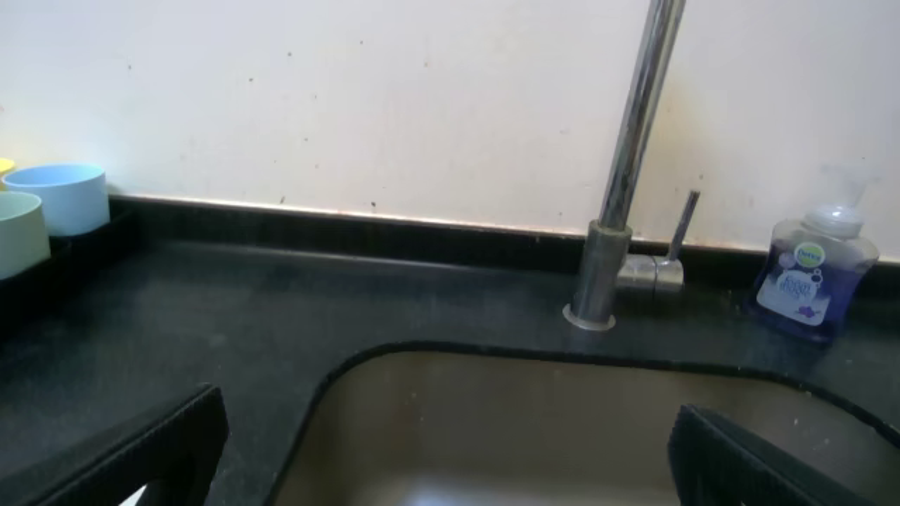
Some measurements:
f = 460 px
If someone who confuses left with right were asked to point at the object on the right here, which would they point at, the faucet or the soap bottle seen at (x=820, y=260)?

The faucet

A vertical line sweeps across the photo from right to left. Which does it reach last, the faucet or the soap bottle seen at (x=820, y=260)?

The faucet

